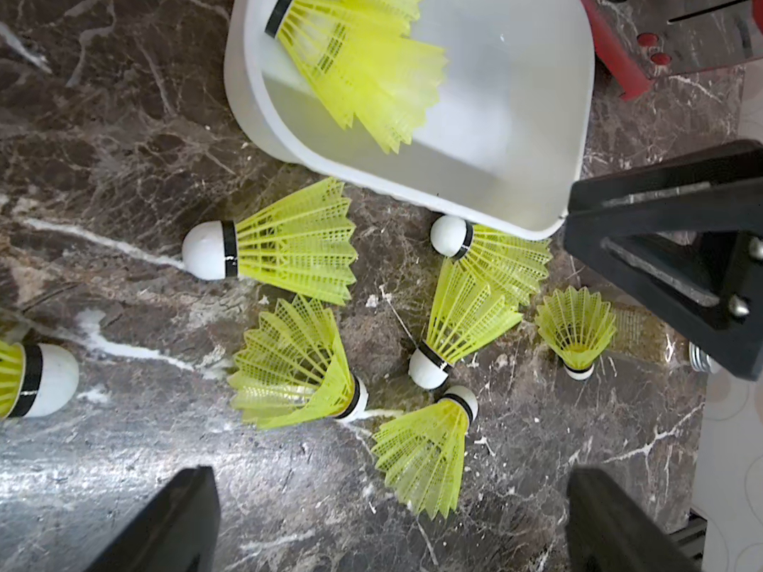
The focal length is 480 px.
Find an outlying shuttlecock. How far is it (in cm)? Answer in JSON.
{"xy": [421, 440], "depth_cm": 30.9}
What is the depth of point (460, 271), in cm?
32.1
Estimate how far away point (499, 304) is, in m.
0.303
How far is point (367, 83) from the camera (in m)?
0.244
